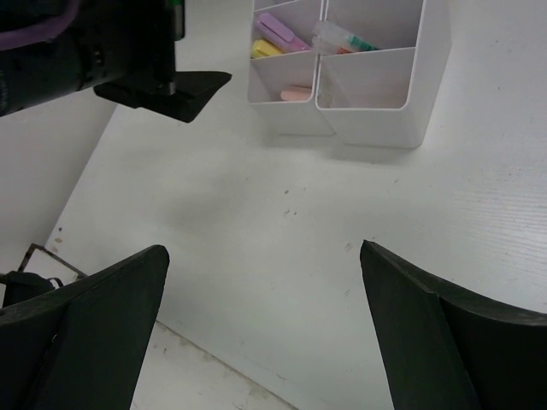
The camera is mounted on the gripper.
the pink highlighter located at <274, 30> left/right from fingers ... Right 6 mm.
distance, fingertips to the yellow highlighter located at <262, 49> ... 309 mm.
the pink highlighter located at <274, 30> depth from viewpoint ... 372 mm.
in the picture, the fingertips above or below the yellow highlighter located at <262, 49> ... Below.
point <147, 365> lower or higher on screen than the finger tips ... Lower.
